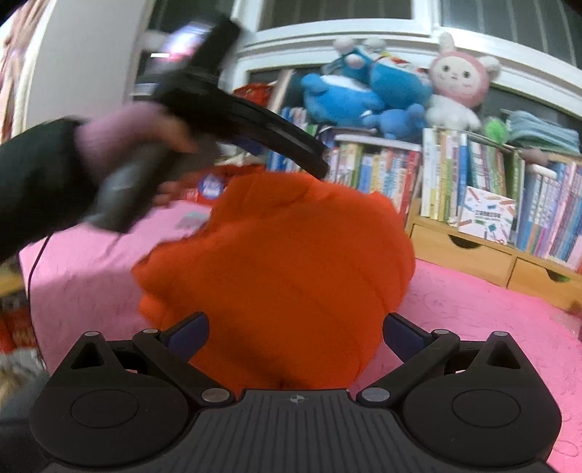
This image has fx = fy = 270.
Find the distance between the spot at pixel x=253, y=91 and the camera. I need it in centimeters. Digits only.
62.5
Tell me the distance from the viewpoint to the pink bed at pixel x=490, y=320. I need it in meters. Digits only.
0.326
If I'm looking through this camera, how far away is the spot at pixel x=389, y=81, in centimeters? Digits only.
48.2
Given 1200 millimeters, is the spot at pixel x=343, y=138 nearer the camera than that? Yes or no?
Yes.
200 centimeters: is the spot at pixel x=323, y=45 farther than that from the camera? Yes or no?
No.
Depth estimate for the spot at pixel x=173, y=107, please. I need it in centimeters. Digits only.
16.0
